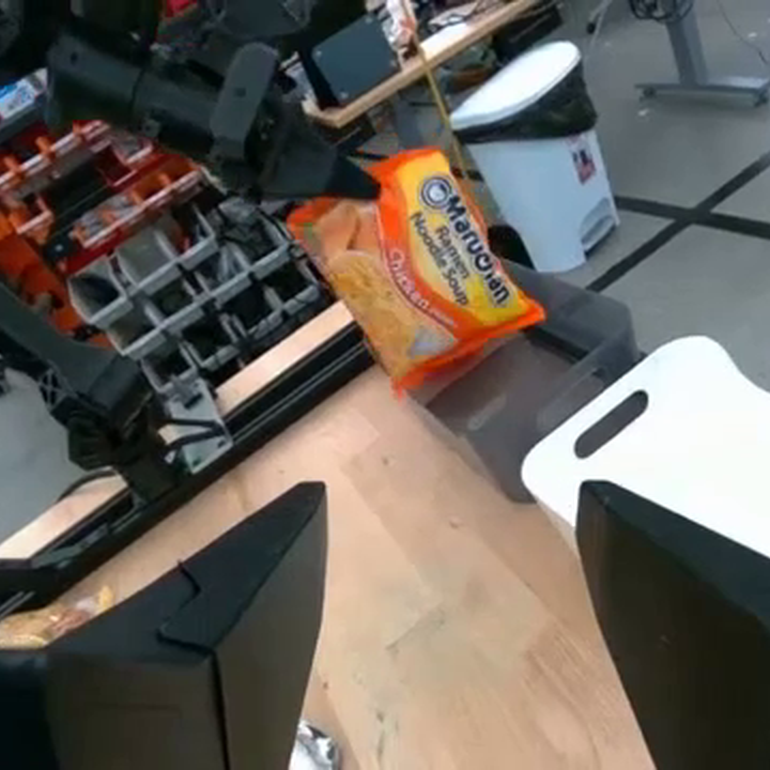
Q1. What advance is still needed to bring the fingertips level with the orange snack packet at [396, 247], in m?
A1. 0.367 m

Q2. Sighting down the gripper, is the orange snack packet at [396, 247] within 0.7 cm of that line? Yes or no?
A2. no

